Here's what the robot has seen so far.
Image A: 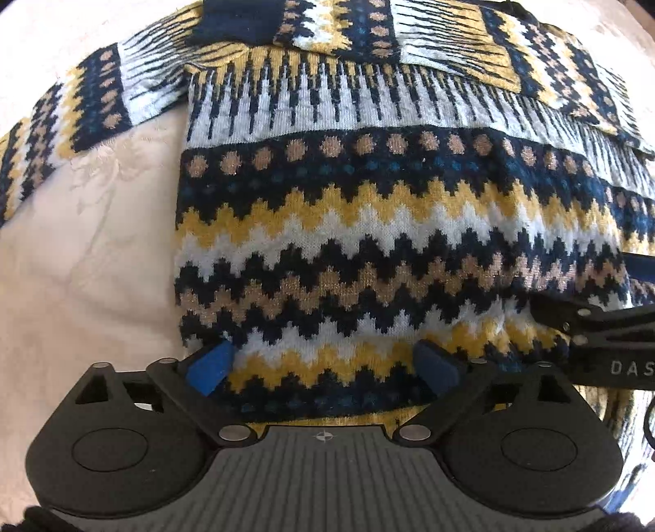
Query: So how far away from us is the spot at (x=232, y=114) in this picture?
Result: 142 millimeters
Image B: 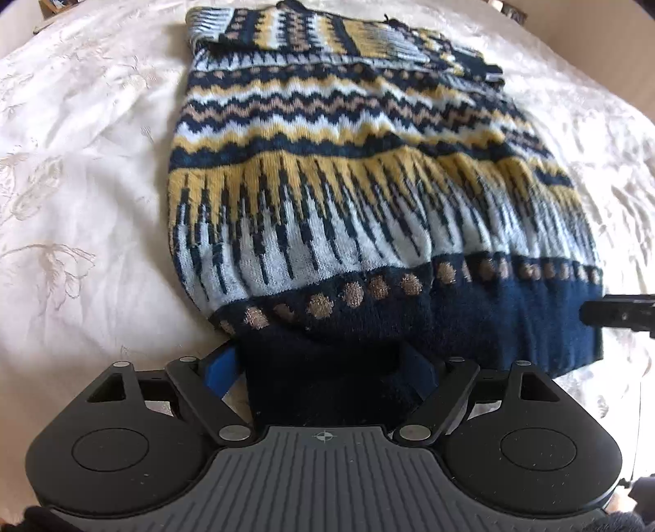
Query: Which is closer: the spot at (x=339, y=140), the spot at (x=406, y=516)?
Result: The spot at (x=406, y=516)
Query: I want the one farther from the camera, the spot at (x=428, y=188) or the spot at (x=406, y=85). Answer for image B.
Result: The spot at (x=406, y=85)
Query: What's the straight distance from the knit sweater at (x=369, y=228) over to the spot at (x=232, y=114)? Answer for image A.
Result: 95 millimeters
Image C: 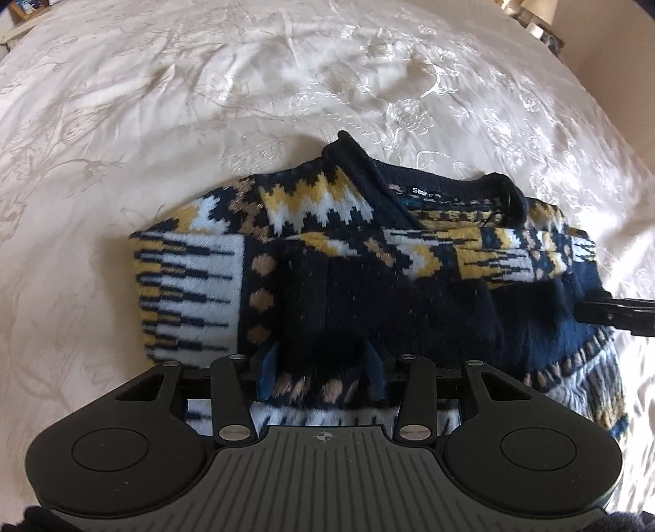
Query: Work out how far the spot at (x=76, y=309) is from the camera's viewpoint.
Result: 139 millimeters
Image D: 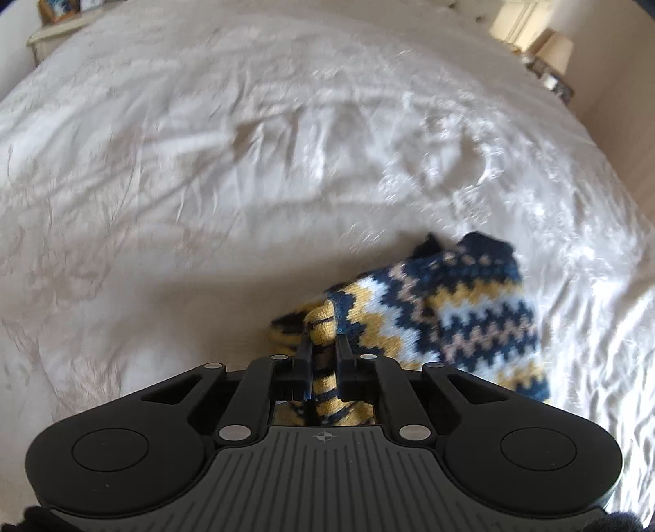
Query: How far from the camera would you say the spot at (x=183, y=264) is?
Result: 201 millimeters
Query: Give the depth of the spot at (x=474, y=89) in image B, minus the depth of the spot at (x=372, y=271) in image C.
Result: 120 millimeters
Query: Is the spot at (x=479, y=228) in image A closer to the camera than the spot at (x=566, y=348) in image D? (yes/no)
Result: Yes
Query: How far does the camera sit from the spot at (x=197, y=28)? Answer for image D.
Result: 410 millimeters
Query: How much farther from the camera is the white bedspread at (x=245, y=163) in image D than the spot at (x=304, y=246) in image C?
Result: 95 millimeters
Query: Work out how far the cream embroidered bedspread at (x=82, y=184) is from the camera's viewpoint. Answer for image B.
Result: 145 millimeters
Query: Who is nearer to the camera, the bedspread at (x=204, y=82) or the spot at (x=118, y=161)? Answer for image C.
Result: The spot at (x=118, y=161)
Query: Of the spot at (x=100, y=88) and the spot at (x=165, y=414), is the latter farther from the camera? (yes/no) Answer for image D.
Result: No
